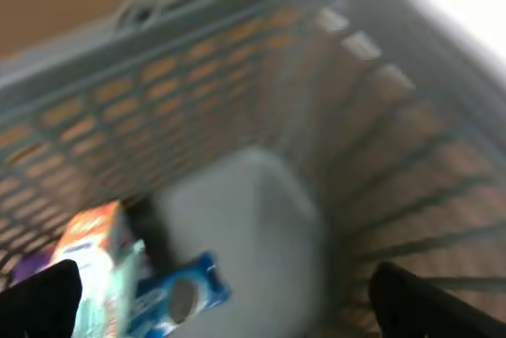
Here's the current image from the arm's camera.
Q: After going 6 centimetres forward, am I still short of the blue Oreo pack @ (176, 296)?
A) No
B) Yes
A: B)
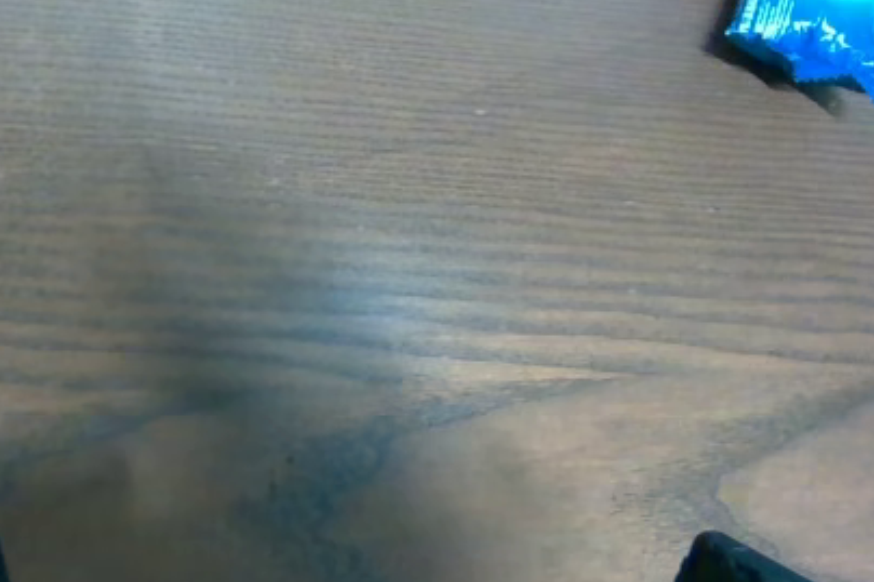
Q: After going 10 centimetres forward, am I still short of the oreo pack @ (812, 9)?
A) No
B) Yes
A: B)
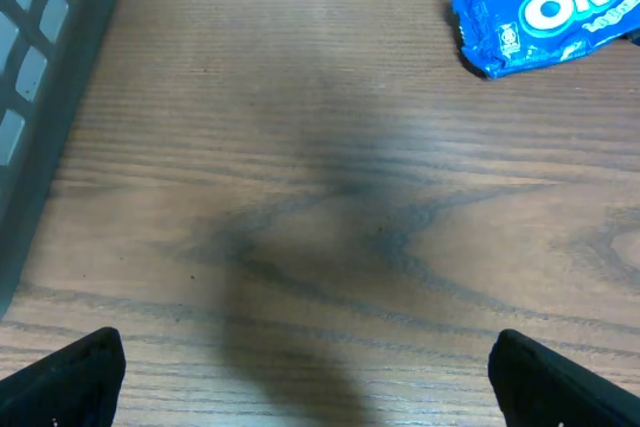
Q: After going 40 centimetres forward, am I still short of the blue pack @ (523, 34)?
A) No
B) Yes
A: A)
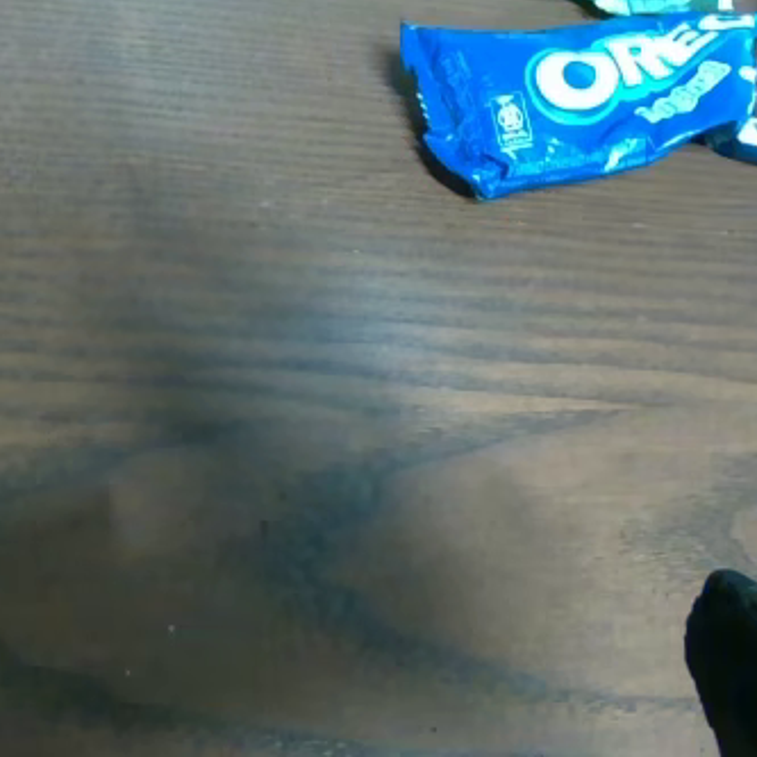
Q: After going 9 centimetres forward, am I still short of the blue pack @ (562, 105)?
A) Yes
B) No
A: A)
